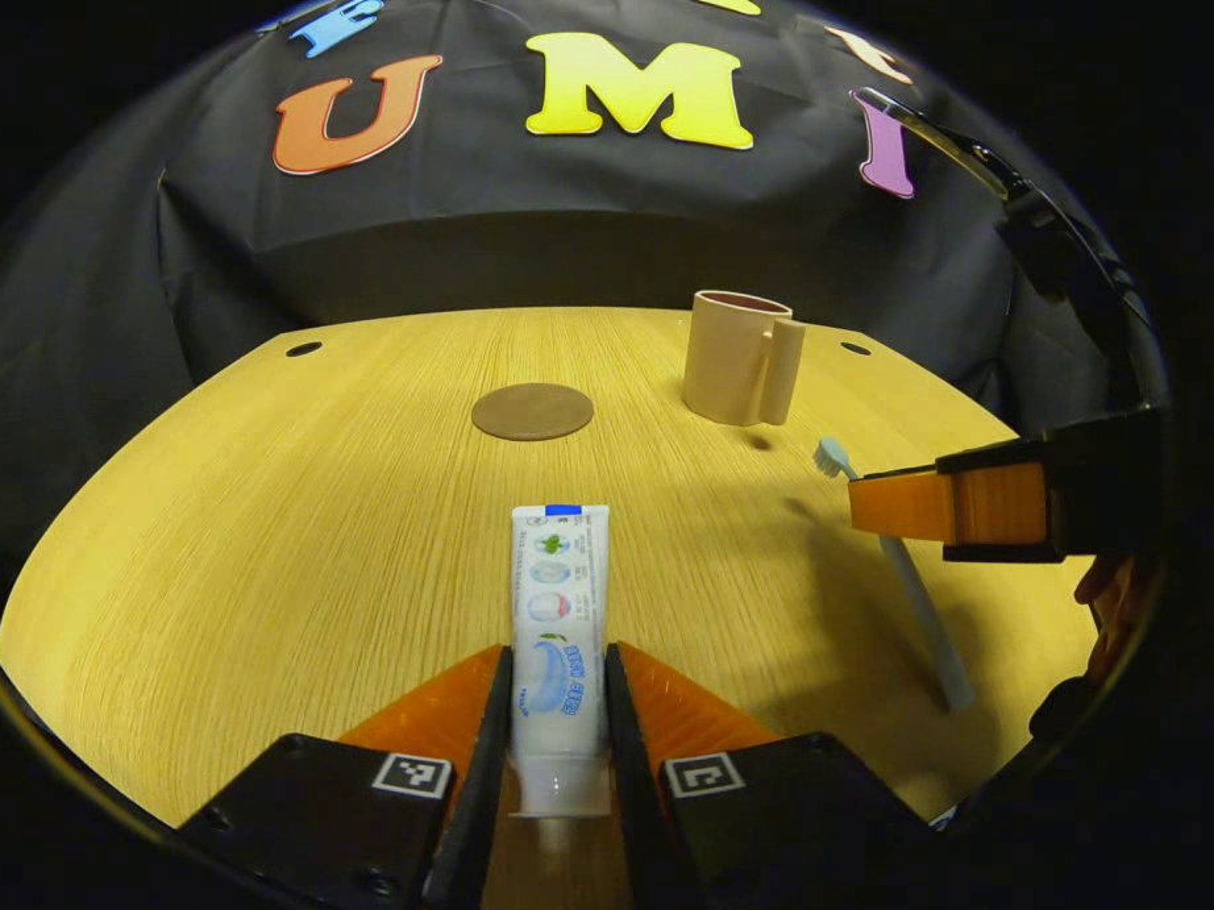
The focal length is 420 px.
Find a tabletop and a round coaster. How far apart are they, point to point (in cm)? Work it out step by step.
Tabletop: pixel (253, 553), depth ≈ 18.5 cm
Round coaster: pixel (532, 410), depth ≈ 30.5 cm
Difference across the image ≈ 18.4 cm
Depth difference = 30.5 − 18.5 = 12.0 cm
Distance = √(difference across the image² + depth difference²) = √(18.4² + 12.0²) = 22.0 cm
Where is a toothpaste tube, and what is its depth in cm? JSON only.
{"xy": [557, 620], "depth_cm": 13.3}
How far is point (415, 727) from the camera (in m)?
0.087
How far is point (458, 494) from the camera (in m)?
0.231
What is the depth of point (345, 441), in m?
0.276
